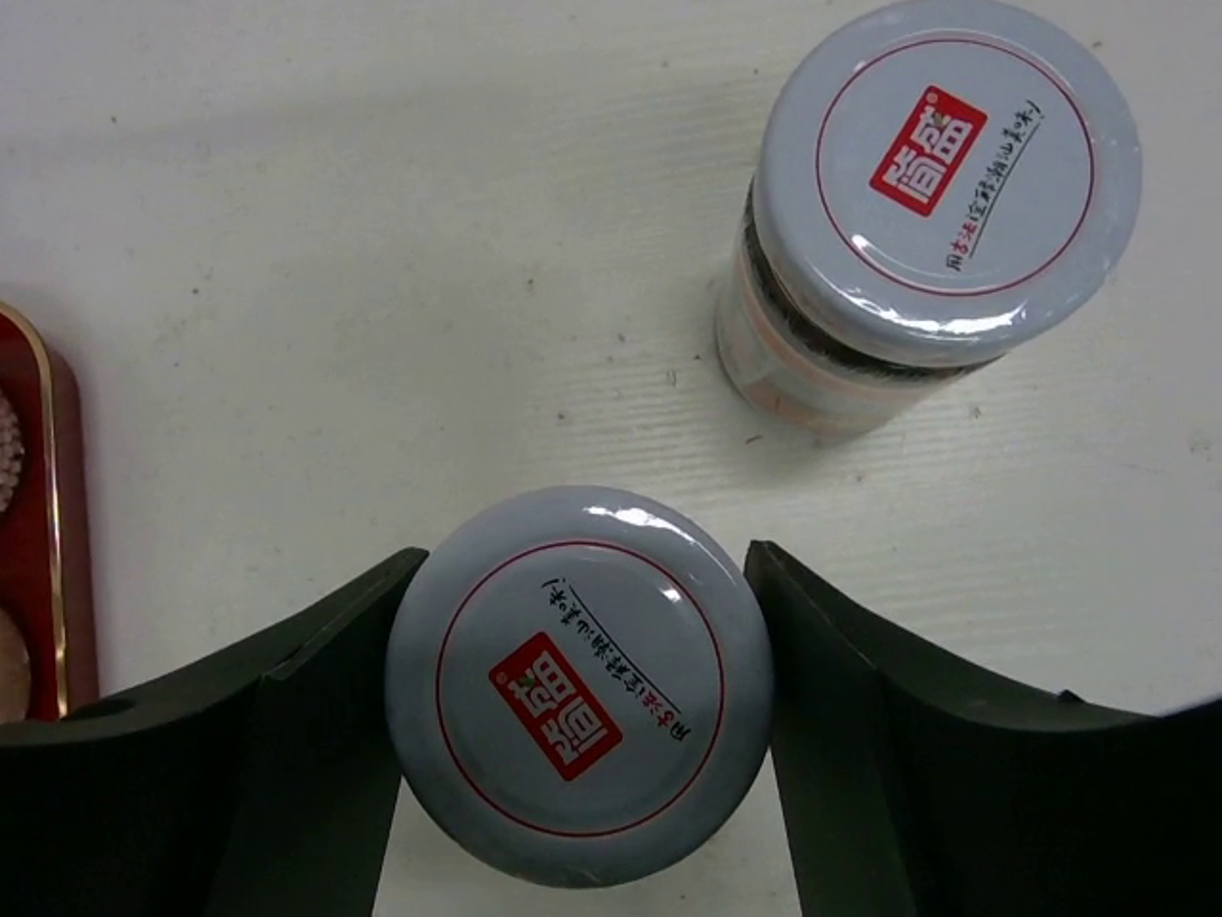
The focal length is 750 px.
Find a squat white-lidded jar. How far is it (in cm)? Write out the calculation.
Location: (579, 684)
Edge pixels: (386, 687), (772, 687)
Size in pixels = 772 − 386 = 386 px
Real size ≈ 5.8 cm
Depth = focal length × real size ÷ size in pixels = 750 × 5.8 ÷ 386 = 11.3 cm
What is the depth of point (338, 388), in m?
0.220
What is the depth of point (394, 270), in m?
0.224
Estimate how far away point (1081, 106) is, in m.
0.121
